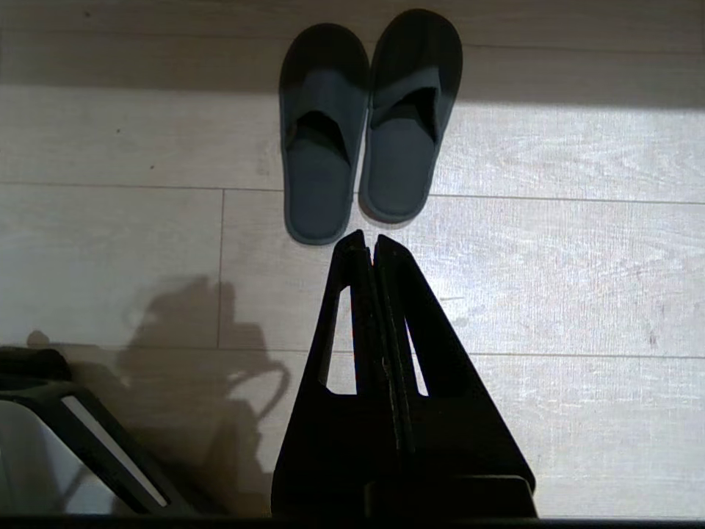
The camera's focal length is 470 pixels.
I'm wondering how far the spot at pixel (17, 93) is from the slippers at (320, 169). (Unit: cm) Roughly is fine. Around 39 centimeters, point to point.
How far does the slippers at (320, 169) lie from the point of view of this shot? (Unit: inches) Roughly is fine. The depth is 22 inches.
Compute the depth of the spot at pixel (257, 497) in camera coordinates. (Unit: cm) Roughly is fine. Looks like 56 centimeters.
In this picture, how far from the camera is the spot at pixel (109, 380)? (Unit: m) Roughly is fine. I'd say 0.56 meters.
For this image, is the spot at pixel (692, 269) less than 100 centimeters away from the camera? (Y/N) Y
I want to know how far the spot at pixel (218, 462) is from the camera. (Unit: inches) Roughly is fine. Approximately 22 inches.
